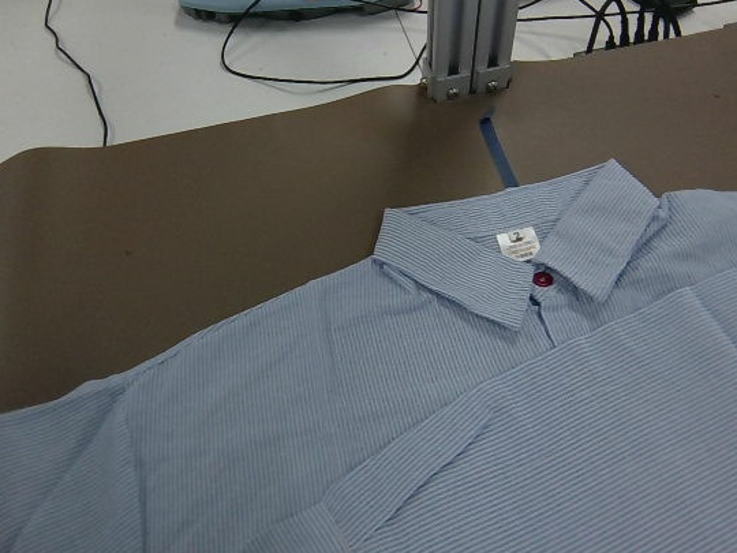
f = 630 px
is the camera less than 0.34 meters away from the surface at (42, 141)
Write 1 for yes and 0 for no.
0
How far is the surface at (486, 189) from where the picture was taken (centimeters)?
45.4 centimeters from the camera.
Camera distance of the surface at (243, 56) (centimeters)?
Close to 73.3 centimeters.
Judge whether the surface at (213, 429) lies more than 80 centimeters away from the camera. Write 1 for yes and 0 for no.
0
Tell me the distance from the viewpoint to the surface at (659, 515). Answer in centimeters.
The surface at (659, 515) sits about 32.1 centimeters away.
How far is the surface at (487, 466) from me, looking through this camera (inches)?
It's about 13.4 inches away.
